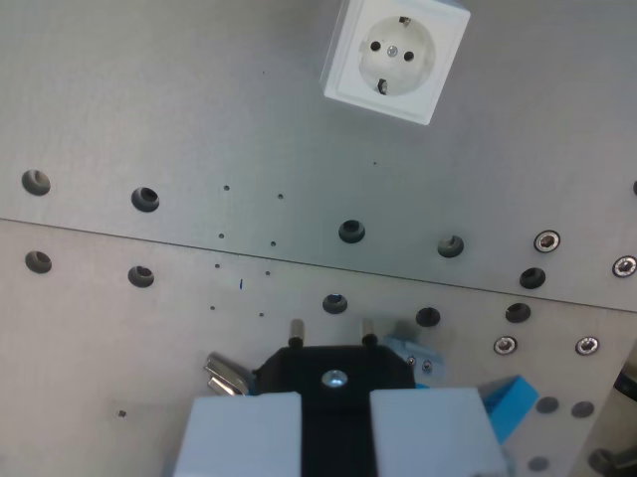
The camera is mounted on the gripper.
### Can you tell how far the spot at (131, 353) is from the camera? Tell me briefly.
Somewhere near 18.3 inches.

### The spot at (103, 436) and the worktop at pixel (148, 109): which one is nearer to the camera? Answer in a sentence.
That would be the worktop at pixel (148, 109).

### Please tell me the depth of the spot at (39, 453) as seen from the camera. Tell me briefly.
Looks like 20.3 inches.

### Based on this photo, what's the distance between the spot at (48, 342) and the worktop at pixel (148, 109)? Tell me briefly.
Just about 8.1 inches.

